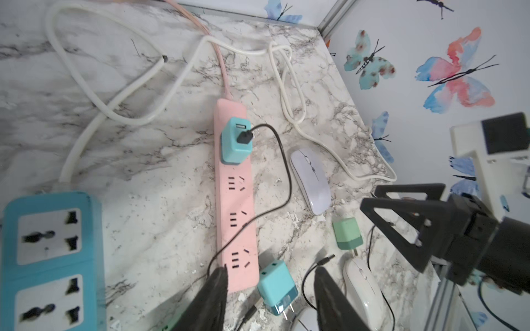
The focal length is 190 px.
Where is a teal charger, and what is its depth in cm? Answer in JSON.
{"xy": [277, 286], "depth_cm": 22.9}
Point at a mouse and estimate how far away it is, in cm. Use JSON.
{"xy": [308, 167], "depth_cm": 32.5}
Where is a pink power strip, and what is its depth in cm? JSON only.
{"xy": [234, 185], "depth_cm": 23.6}
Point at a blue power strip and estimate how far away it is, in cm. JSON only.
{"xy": [52, 290], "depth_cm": 13.7}
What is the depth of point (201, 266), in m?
0.22
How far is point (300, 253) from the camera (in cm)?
29.3
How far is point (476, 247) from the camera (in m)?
0.15
